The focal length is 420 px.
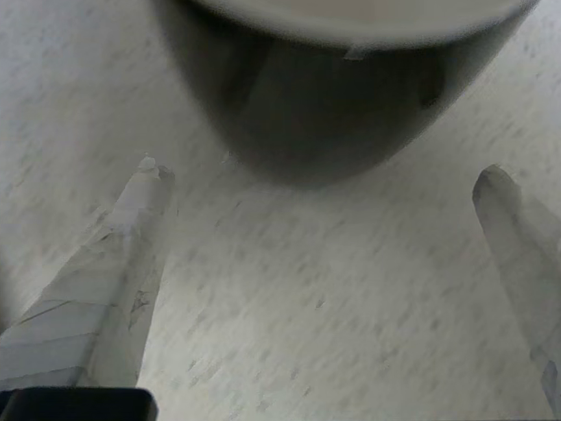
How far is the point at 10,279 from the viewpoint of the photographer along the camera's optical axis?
0.469 ft

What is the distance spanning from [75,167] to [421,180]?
128mm

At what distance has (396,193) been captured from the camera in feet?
0.511

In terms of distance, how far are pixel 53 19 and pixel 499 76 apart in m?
0.184

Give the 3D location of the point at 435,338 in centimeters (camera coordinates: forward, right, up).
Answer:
(14.1, 5.3, -4.4)

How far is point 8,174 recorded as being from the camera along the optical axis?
15.2 cm

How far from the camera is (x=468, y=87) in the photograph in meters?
0.171

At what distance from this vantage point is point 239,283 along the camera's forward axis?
14.3 cm

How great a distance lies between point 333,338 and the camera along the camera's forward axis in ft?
0.456

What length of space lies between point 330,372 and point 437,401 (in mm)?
37

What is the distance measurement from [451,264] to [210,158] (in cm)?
9.6

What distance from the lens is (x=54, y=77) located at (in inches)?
6.34

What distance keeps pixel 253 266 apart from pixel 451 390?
7.8 centimetres

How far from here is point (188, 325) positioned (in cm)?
13.8

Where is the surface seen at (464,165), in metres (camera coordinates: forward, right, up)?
(0.160, 0.072, 0.018)

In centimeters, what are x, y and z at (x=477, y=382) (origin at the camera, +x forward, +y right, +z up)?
(13.8, 6.7, -5.8)

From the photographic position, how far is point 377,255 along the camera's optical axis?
0.487ft

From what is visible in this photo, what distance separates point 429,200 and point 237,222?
7.2 cm
